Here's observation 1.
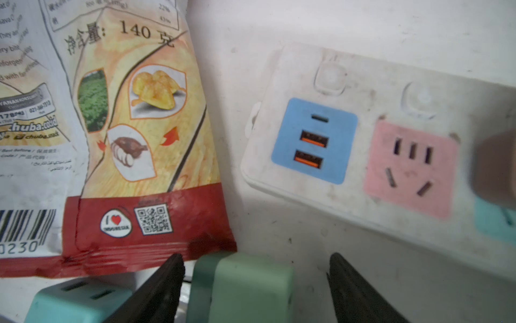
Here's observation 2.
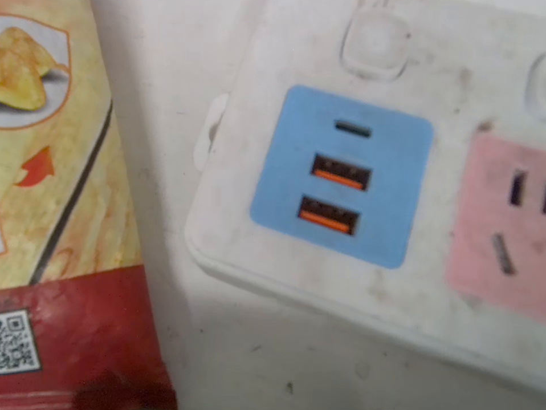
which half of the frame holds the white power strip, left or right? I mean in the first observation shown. right
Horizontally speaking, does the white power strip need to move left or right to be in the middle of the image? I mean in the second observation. left
